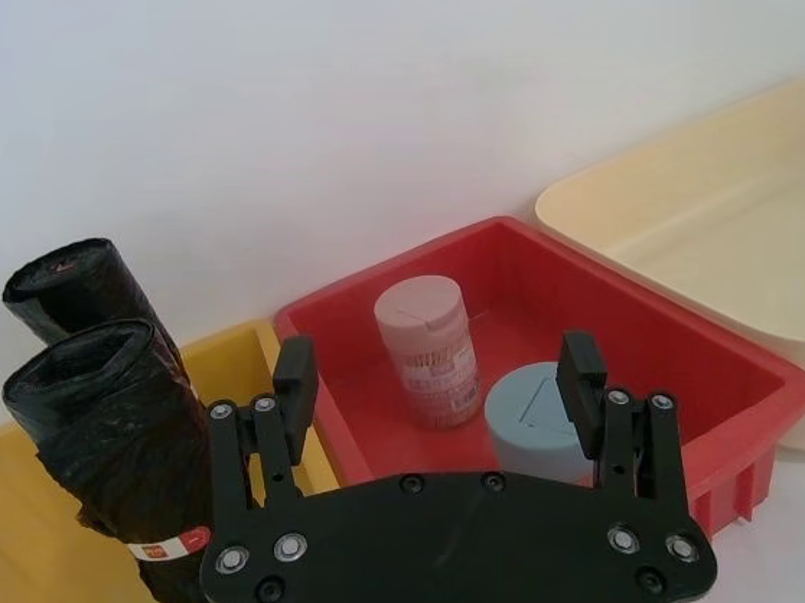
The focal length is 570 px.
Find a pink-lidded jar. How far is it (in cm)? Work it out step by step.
Position in the image: (420, 315)
Edges: (412, 279), (449, 426)
Span in the image = sqrt((449 - 412)**2 + (426 - 279)**2) = 152 px
True span ~ 9.0 cm
Distance = focal length * true span / span in the image = 570 * 9.0 / 152 = 33.8 cm
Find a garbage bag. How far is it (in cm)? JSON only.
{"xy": [107, 406], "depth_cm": 16.8}
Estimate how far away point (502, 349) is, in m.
0.40
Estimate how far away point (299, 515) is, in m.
0.11
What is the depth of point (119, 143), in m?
0.30
